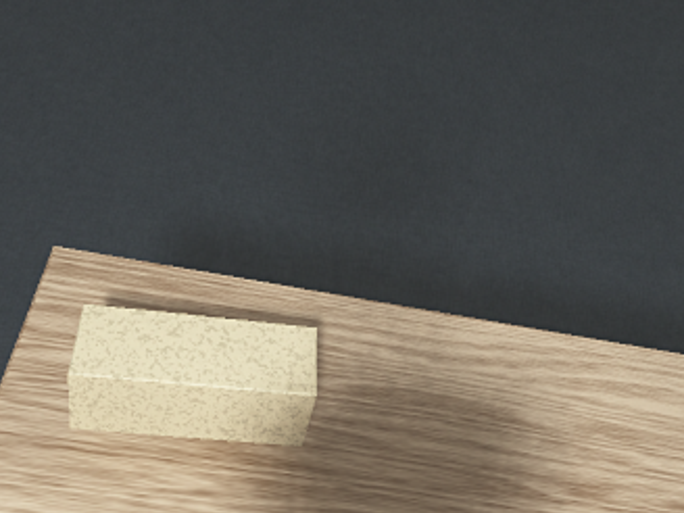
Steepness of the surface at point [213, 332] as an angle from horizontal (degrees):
0
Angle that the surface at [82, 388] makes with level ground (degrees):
90
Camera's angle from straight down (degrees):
44
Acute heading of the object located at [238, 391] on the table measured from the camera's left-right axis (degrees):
1
